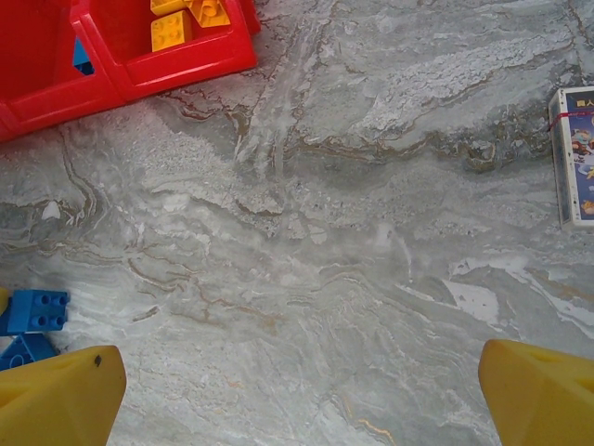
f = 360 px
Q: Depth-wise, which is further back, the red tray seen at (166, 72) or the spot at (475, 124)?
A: red tray seen at (166, 72)
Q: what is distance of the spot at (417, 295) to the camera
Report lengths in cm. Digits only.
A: 23.4
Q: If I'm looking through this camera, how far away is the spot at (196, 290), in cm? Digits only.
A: 27.7
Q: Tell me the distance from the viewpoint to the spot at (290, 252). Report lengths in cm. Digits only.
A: 26.5
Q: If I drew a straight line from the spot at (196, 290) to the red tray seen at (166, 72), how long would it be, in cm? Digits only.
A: 17.7
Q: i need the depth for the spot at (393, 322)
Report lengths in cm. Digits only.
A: 23.4
